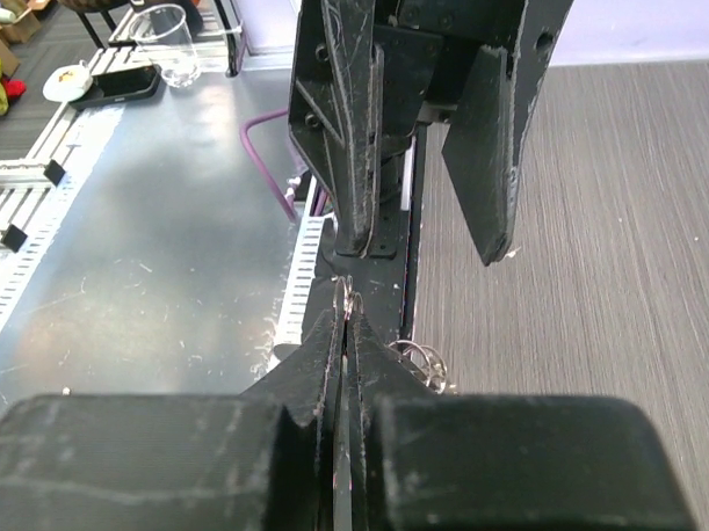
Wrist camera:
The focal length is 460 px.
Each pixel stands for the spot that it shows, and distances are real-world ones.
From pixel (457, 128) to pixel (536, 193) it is 36 cm.
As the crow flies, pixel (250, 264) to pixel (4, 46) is 265 cm.
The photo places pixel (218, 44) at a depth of 78 cm.
